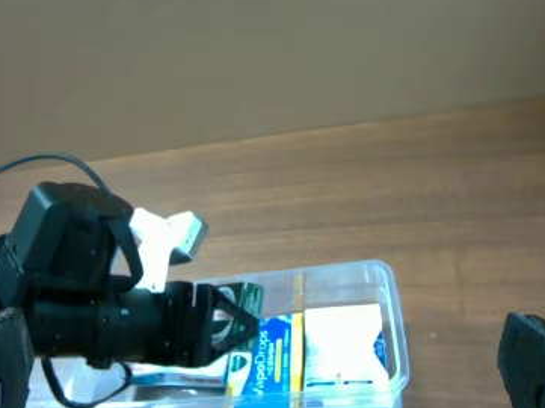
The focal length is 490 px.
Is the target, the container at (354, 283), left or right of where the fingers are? Right.
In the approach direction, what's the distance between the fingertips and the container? 33.6 centimeters.
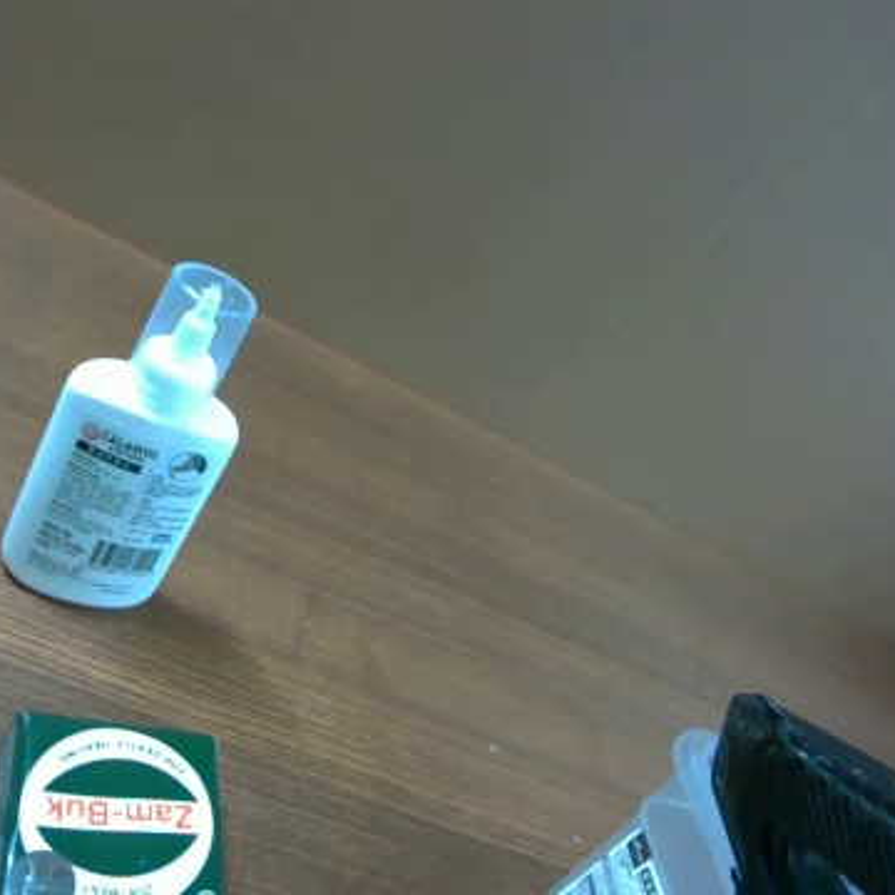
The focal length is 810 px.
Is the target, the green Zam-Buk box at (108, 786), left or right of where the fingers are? Left.
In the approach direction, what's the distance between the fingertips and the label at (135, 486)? 17.6 centimeters.
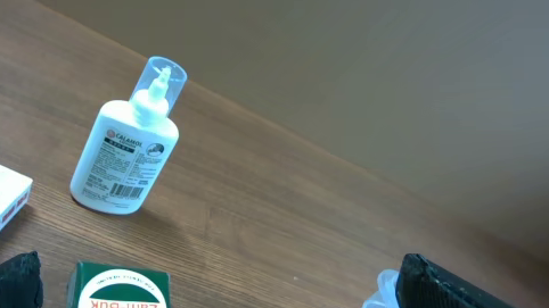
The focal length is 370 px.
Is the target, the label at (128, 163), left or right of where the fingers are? Left.
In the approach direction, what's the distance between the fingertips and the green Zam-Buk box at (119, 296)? 9.7 centimeters.
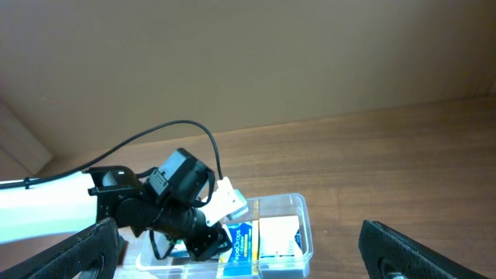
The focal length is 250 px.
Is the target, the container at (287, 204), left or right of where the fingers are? Right.
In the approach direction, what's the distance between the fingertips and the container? 33.5 centimeters.
